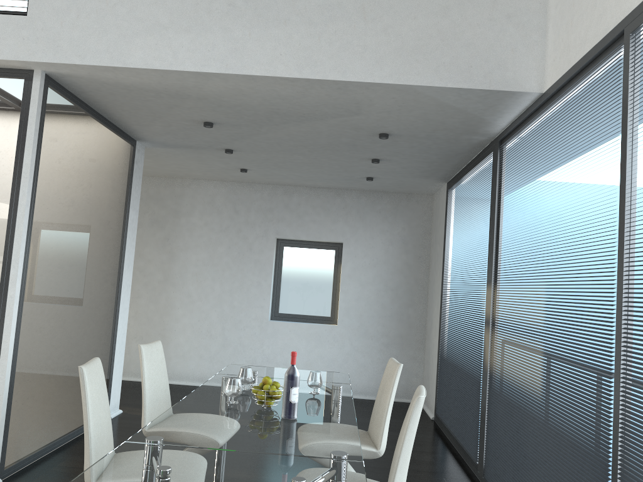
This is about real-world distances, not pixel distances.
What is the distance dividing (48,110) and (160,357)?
6.16 ft

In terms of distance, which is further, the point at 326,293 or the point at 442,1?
the point at 326,293

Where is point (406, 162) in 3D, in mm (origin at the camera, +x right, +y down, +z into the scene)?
(855, -792, 5595)

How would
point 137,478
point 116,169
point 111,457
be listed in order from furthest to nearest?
point 116,169 → point 111,457 → point 137,478

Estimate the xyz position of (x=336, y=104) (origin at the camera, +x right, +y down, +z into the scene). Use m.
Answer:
(0.11, -0.98, 3.99)

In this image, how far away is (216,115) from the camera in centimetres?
447

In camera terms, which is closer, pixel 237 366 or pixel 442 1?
pixel 442 1

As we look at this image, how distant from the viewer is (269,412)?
284cm

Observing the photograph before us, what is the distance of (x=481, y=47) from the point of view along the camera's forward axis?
11.5 feet

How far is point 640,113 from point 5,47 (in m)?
3.67

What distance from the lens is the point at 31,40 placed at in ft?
11.8

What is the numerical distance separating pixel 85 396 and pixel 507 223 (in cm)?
306

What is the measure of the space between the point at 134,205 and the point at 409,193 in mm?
3530

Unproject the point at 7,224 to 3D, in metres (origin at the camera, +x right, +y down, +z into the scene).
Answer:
(-2.05, -0.11, 3.64)

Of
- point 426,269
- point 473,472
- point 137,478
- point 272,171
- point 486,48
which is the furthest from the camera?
point 426,269

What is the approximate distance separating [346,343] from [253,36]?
459cm

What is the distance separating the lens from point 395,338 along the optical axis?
7.22 metres

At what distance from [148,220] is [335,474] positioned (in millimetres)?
6038

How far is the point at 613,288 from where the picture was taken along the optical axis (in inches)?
95.9

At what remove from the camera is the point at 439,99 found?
3.73 metres

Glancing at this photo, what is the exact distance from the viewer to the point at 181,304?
288 inches

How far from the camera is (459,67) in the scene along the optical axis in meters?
3.51

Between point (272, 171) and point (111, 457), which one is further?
point (272, 171)
